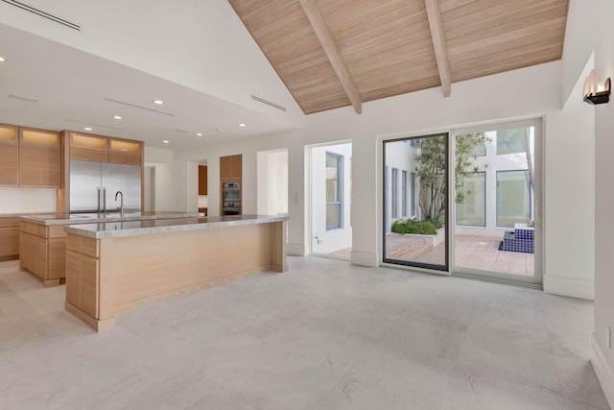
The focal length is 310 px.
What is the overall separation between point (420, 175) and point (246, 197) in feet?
12.6

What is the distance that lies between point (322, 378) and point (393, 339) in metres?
0.83

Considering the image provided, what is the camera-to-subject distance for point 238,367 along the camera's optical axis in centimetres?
212

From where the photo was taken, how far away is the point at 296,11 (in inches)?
162

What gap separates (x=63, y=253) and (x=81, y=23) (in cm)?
292

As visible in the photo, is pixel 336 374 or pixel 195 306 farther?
pixel 195 306

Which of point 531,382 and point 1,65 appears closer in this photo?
point 531,382

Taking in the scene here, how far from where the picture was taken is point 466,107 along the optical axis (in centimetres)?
436

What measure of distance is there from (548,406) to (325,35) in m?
4.38

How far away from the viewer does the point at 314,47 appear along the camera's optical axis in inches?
180

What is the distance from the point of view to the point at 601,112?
205cm

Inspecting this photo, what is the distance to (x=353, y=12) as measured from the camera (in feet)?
12.9

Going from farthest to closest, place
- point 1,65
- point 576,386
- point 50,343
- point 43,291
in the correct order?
point 43,291 → point 1,65 → point 50,343 → point 576,386

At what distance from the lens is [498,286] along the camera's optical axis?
4059 millimetres

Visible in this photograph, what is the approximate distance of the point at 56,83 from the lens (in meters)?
3.62

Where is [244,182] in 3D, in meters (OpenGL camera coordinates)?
(-1.43, 0.50, -7.01)

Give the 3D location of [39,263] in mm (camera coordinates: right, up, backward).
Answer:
(-3578, -784, -4129)

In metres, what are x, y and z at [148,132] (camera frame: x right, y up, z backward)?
(-3.26, 1.48, -6.32)

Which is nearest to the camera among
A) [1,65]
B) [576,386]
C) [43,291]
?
[576,386]

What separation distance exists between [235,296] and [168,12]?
339 centimetres

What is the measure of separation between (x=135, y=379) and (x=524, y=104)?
4.97m

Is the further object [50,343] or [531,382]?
[50,343]

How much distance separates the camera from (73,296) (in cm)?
305
